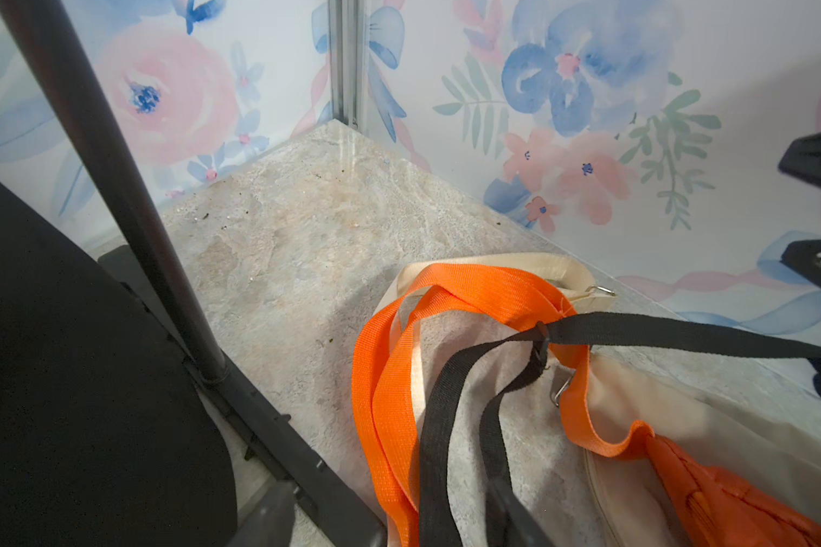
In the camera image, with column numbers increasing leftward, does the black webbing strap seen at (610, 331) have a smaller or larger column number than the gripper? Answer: Smaller.
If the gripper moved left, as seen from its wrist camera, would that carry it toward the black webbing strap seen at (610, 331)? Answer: No.
